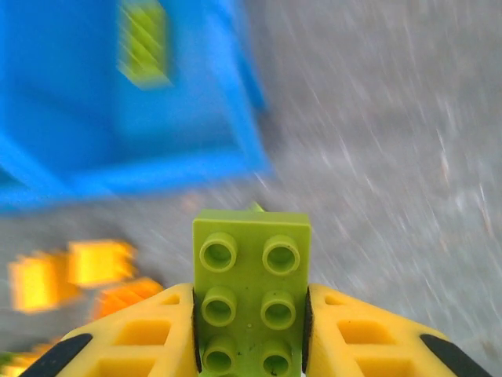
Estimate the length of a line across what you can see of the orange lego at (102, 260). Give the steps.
Real size ≈ 3.4 cm
Edges: (102, 240), (102, 284)
Size in pixels = 284 − 240 = 44 px
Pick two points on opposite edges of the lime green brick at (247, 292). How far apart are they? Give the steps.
Real size ≈ 3.0 cm
Edges: (195, 292), (305, 294)
Size in pixels = √((305 − 195)² + (294 − 292)²) = 110 px
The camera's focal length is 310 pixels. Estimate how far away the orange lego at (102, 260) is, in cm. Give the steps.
Distance from the camera = focal length × real size ÷ size in pixels = 310 × 3.4 ÷ 44 = 24.0 cm
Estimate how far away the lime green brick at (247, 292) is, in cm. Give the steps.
Distance from the camera = focal length × real size ÷ size in pixels = 310 × 3.0 ÷ 110 = 8.5 cm
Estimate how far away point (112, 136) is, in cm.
26.7
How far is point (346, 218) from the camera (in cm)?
23.0
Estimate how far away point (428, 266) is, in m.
0.21
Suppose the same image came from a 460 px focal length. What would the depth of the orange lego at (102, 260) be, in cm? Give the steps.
Distance from the camera = focal length × real size ÷ size in pixels = 460 × 3.4 ÷ 44 = 35.5 cm
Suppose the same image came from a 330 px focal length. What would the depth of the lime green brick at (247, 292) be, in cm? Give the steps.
Distance from the camera = focal length × real size ÷ size in pixels = 330 × 3.0 ÷ 110 = 9.0 cm
